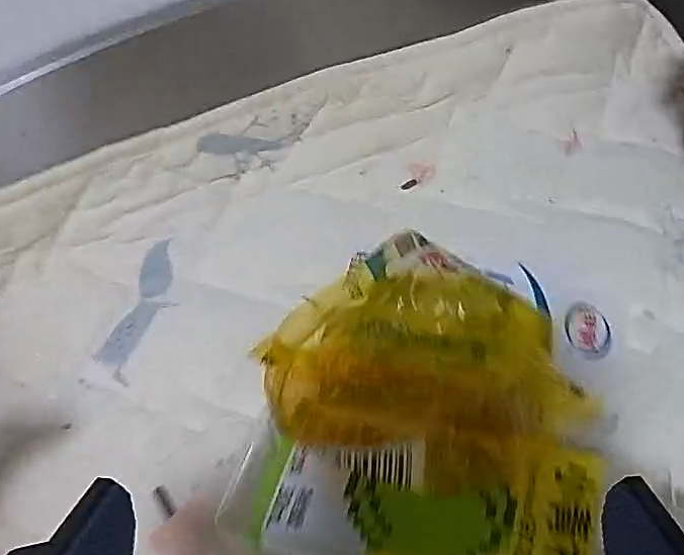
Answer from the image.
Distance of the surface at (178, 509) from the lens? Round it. 22 cm
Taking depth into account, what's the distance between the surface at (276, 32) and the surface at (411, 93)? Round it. 9 cm
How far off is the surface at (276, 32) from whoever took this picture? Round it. 31 cm
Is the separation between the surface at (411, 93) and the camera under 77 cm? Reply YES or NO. YES
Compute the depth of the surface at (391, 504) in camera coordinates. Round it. 17 cm
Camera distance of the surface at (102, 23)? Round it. 29 cm
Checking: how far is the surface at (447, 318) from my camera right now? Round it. 16 cm
